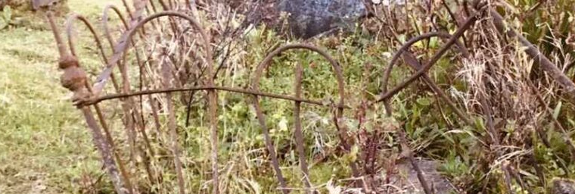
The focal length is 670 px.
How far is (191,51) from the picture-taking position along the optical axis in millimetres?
3197

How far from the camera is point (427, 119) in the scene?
2.97m

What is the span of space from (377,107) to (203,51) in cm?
118

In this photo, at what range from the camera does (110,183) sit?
2480mm

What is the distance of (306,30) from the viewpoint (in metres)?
5.00

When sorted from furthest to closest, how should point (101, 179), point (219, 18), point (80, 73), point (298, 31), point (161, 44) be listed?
point (298, 31) → point (219, 18) → point (161, 44) → point (101, 179) → point (80, 73)

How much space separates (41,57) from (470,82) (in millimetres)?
3155

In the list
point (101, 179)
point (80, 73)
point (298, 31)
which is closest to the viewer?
point (80, 73)

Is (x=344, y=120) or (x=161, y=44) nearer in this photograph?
(x=344, y=120)

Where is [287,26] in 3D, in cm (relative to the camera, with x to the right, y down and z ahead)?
(0, -52, 495)

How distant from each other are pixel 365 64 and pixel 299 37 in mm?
1224

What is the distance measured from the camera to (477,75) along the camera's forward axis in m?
2.21

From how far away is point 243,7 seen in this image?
4378 mm

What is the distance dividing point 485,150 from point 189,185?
3.36 ft

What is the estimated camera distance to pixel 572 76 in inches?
123

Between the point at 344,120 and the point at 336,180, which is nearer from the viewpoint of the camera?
the point at 344,120

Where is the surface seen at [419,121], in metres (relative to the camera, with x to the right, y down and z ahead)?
(0.59, 0.11, 3.01)

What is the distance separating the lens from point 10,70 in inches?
154

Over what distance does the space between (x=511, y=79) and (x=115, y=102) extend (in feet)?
6.16

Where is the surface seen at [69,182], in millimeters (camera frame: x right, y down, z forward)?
(-819, 320, 2547)

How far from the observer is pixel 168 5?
363cm

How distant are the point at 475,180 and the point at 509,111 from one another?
0.30 m

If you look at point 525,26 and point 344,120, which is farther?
point 525,26
